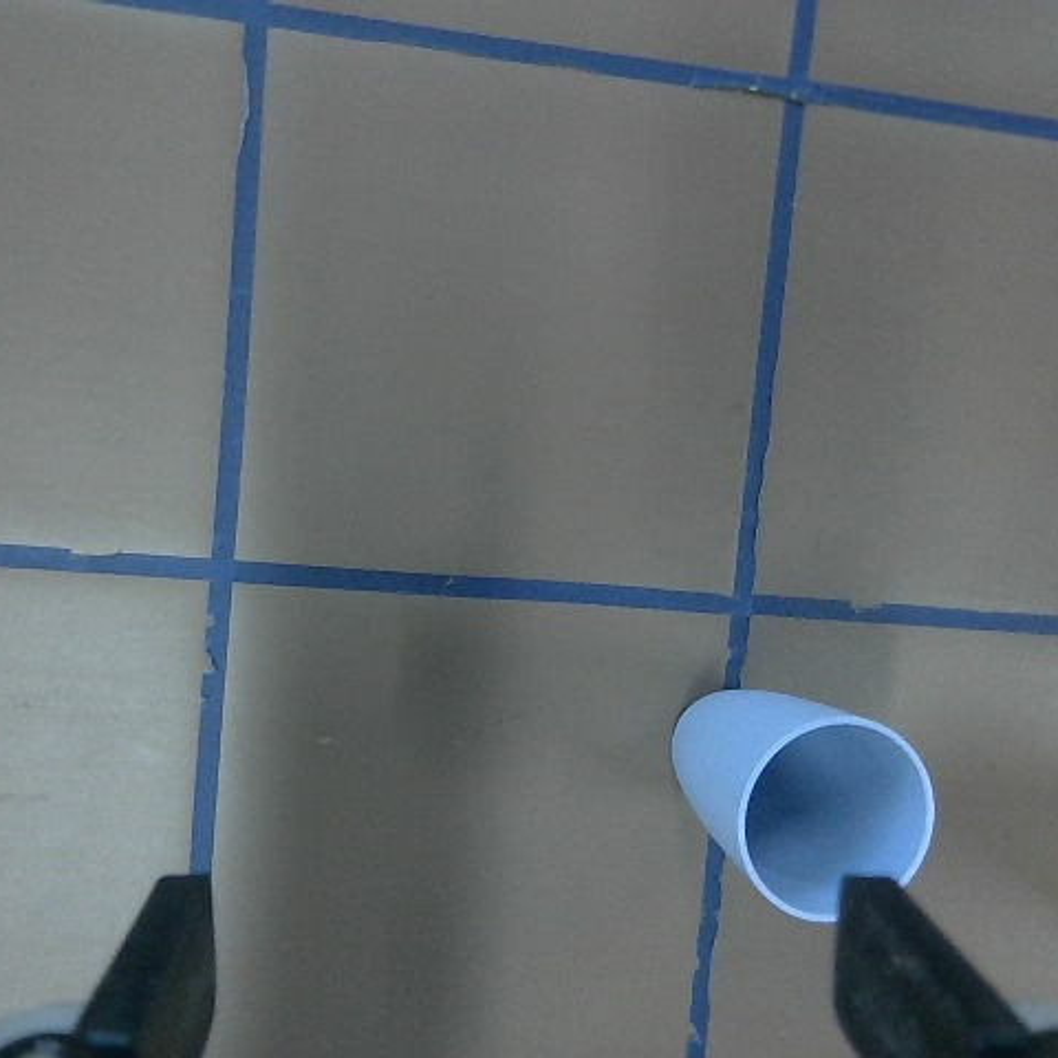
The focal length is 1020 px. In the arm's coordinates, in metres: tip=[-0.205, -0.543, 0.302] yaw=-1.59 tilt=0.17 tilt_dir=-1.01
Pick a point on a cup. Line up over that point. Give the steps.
Cup: pixel (812, 792)
Where the gripper would land: (375, 649)
Offset right in the picture ~ 0.192 m
Offset up in the picture ~ -0.068 m
Picture right, in the arm's axes = (cos(yaw), sin(yaw)) = (cos(-1.59), sin(-1.59)) = (-0.019, -1.000)
Picture up, in the arm's axes = (-sin(yaw), cos(yaw)) = (1.000, -0.019)
Move = offset right * picture right + offset up * picture up = 0.192 * (-0.019, -1.000) + (-0.068) * (1.000, -0.019) = (-0.072, -0.191) m
New position = tip + move = (-0.205, -0.543) + (-0.072, -0.191) = (-0.277, -0.734) m
Distance to move = sqrt((-0.072)**2 + (-0.191)**2) = 0.204 m
Already lined up (within 0.02 m)? 0.204 >= 0.02, so no
